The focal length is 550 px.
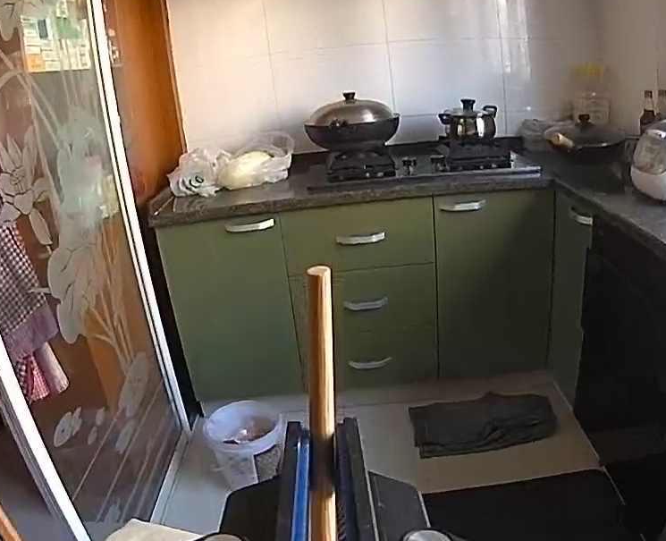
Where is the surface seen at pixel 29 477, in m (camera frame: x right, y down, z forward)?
(-1.109, 0.740, 1.689)

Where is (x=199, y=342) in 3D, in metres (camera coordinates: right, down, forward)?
(-0.457, 0.243, 1.844)

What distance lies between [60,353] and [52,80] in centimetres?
64.0

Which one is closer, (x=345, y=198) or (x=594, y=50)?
(x=345, y=198)

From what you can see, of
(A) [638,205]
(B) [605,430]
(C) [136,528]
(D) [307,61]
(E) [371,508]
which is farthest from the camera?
(D) [307,61]

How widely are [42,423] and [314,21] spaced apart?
1.69m

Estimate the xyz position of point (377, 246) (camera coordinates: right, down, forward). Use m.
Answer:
(0.139, -0.075, 1.712)

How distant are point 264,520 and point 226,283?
170.4cm

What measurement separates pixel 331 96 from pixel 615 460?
5.284 ft

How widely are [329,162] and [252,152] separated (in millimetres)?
277

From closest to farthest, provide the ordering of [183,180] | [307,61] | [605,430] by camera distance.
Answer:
[605,430] < [183,180] < [307,61]

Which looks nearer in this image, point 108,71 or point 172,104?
point 108,71

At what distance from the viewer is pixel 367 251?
171.7 cm

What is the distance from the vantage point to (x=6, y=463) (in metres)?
1.77

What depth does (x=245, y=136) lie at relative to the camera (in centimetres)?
211.8

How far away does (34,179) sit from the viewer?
1.04 m

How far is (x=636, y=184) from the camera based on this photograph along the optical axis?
133.2 cm

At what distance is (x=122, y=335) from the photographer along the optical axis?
1.44 metres

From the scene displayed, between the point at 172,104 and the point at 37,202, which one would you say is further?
the point at 172,104

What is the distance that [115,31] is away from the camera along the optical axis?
1.50 m

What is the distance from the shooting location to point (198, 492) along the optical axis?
1.59 meters

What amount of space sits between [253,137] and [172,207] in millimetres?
548

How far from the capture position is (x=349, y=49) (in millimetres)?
2006
